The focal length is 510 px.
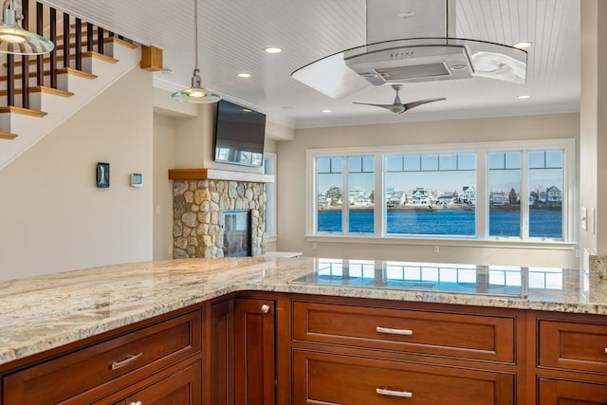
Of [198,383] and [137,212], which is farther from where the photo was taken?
[137,212]

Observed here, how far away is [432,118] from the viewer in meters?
7.61

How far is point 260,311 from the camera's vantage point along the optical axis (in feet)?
7.43

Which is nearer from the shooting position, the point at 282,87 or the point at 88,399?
the point at 88,399

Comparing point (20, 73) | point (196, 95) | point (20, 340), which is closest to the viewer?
point (20, 340)

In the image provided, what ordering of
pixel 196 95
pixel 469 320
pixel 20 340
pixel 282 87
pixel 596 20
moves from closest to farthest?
pixel 20 340 → pixel 469 320 → pixel 596 20 → pixel 196 95 → pixel 282 87

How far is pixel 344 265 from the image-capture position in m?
2.82

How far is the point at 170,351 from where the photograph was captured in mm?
1885

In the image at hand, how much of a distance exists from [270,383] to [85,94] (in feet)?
9.20

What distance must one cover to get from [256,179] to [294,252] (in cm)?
177

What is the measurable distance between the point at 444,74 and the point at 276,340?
147cm

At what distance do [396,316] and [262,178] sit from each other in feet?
17.5

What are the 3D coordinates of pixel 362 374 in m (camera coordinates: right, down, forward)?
(0.25, 0.72, 2.12)

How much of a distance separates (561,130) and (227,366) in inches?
252

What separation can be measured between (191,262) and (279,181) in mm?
5623

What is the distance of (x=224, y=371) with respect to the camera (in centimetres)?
224

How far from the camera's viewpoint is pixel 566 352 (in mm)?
1818

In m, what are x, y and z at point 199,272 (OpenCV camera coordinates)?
(-0.52, 0.35, 2.55)

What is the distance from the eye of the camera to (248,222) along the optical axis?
23.8 ft

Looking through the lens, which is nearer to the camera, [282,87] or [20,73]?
[20,73]

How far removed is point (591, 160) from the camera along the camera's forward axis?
8.84ft

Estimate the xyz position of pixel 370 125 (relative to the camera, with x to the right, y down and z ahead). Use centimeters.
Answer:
(106, -122, 803)

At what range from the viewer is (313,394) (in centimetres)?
222
